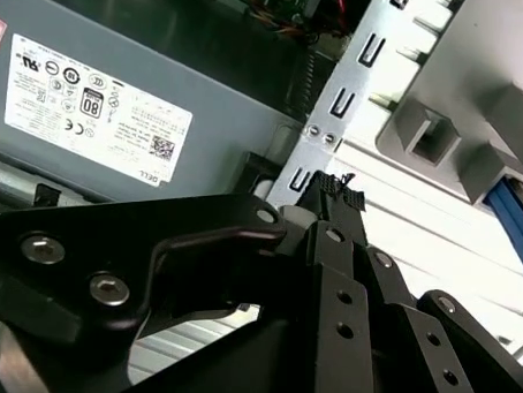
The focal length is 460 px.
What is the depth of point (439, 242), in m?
0.413
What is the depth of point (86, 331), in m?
0.065
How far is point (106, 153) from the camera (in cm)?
20.9
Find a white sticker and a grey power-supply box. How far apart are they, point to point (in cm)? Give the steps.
White sticker: pixel (66, 103), depth ≈ 19.7 cm
Grey power-supply box: pixel (122, 85), depth ≈ 19.2 cm
Difference across the image ≈ 2.7 cm
Depth difference = 19.7 − 19.2 = 0.5 cm
Total distance = √(difference across the image² + depth difference²) = √(2.7² + 0.5²) = 2.7 cm
